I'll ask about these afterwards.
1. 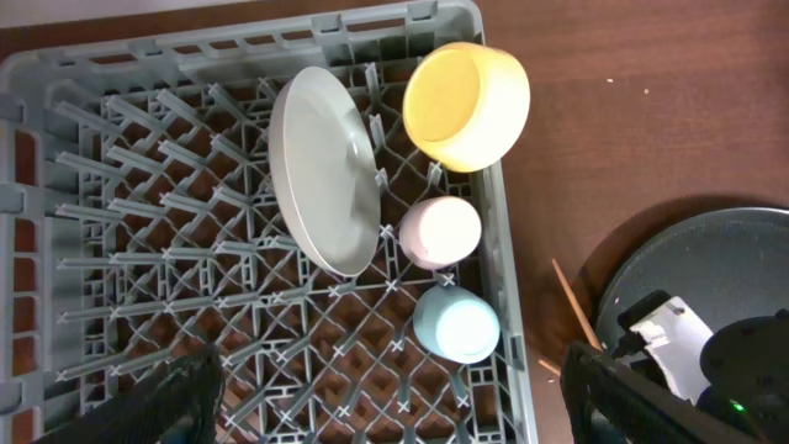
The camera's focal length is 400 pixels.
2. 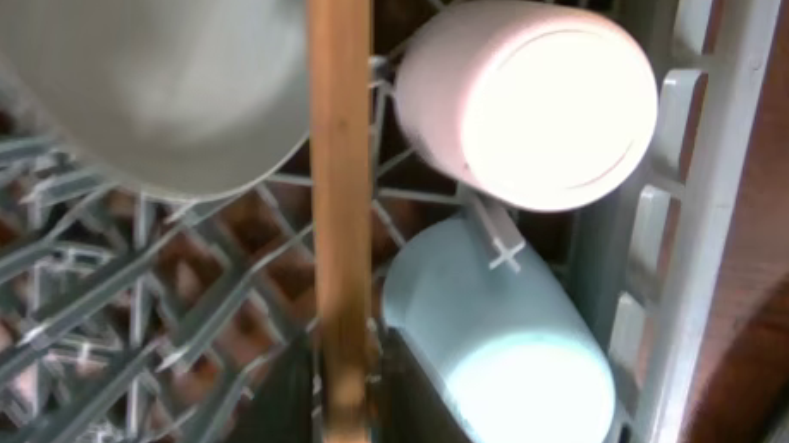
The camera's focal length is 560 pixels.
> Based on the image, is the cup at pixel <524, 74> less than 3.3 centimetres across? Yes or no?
No
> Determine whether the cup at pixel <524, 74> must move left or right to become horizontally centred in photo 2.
left
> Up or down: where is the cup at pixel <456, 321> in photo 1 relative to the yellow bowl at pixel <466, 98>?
down
